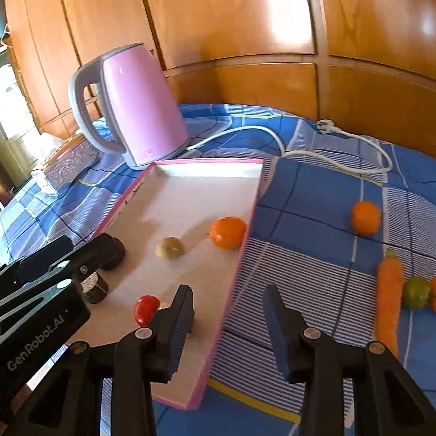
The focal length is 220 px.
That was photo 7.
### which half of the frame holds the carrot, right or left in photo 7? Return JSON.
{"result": "right"}

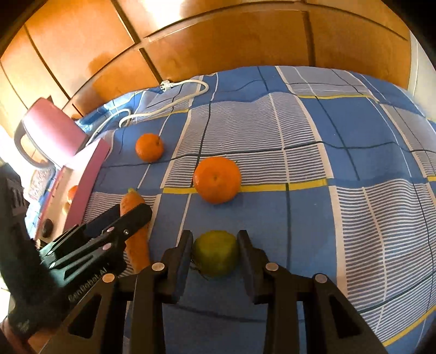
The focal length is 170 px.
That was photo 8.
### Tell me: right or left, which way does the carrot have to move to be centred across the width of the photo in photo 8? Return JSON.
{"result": "right"}

